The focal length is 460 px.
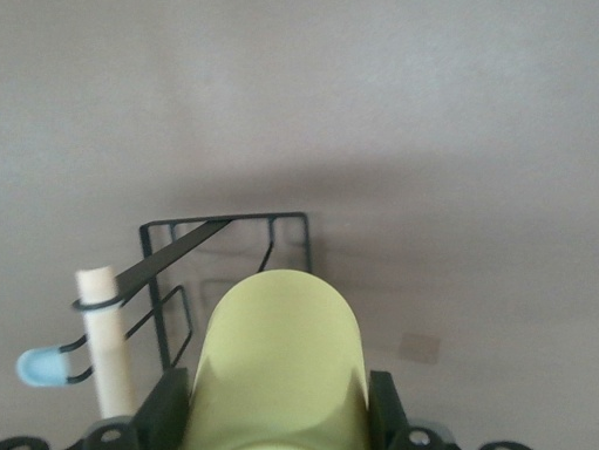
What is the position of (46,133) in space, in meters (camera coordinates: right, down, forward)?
(-0.200, -0.073, 0.361)

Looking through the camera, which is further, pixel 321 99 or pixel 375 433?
pixel 321 99

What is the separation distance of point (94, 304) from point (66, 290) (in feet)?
0.797

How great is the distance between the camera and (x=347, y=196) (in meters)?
0.336

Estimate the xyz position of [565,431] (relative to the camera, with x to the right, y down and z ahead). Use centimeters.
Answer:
(20.9, 16.3, 34.8)

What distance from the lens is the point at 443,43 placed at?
304mm

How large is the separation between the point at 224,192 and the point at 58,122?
0.143 m

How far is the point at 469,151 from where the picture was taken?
0.316 metres

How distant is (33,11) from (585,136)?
408mm

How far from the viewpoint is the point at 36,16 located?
342 millimetres

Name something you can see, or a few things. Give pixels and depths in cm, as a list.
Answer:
- yellow cup (278, 395): 12.5 cm

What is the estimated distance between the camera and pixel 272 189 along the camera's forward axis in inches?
13.51

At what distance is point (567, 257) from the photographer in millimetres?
320

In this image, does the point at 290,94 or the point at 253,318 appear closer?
the point at 253,318

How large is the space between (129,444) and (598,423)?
372 millimetres

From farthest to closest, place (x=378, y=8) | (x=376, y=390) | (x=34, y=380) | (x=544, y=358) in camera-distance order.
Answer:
(x=544, y=358), (x=378, y=8), (x=34, y=380), (x=376, y=390)

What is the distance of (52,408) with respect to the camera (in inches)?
16.37

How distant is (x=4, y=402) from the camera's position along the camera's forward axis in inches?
16.61
